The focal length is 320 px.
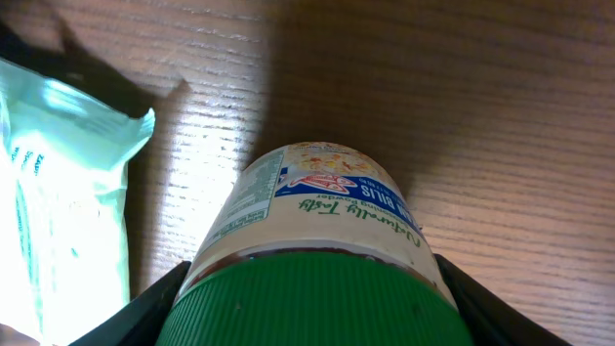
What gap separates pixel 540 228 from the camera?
0.402 feet

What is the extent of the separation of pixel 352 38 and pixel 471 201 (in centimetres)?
7.4

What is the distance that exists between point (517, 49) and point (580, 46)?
0.018 meters

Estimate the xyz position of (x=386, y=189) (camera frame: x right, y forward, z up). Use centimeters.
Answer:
(2.2, 9.0, -0.5)

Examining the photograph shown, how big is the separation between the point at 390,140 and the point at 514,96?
0.135 ft

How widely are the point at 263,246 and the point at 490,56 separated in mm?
89

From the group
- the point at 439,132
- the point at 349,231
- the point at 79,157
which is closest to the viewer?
the point at 349,231

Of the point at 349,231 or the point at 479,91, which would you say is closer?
the point at 349,231

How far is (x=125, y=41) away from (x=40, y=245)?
0.234 ft

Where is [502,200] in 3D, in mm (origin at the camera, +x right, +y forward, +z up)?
(73, 118, -10)

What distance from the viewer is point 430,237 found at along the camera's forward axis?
0.126 m

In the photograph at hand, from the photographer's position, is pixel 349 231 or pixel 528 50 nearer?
pixel 349 231

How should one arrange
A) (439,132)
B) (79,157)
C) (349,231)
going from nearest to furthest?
(349,231) < (79,157) < (439,132)

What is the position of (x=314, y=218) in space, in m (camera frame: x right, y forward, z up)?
(0.002, 0.069, -0.010)

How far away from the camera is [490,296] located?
6.8cm

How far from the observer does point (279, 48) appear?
9.8 centimetres

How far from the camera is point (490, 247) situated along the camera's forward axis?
127 millimetres

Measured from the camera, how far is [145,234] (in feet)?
0.425

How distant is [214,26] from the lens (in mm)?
95

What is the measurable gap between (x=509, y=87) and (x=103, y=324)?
0.409 ft

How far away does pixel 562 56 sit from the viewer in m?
0.096

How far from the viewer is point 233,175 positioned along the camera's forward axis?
11.7 cm

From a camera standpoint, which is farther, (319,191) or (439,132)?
(439,132)
